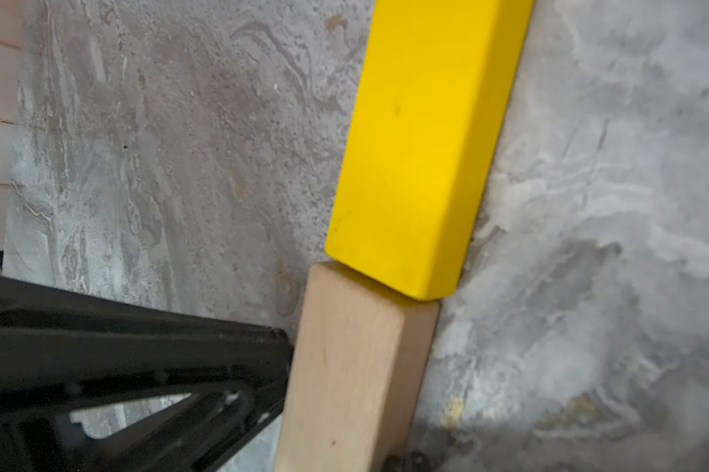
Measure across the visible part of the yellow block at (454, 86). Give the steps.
Physical size ≈ 3.1 cm
Edges: (364, 63), (507, 100)
Apparent size = sqrt((507 - 364)^2 + (100 - 63)^2) = 148 px
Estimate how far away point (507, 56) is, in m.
0.076
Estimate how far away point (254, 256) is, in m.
0.136
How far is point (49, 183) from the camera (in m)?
0.279
